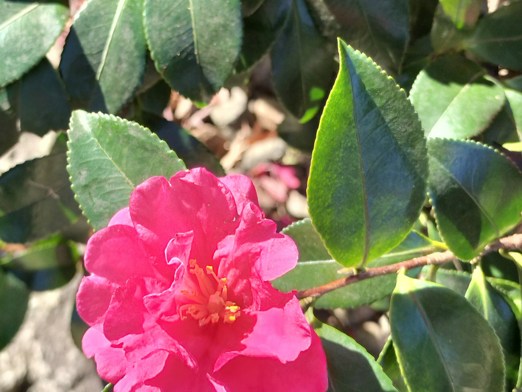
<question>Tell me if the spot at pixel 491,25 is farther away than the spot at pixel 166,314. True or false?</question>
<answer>True</answer>
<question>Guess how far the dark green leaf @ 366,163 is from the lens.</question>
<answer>10.4 inches</answer>
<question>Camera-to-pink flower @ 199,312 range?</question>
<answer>9.8 inches</answer>
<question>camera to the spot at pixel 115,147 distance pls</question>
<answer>11.0 inches</answer>
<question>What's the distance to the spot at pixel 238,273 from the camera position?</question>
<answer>9.8 inches</answer>
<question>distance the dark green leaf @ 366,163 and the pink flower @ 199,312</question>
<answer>2.2 inches</answer>
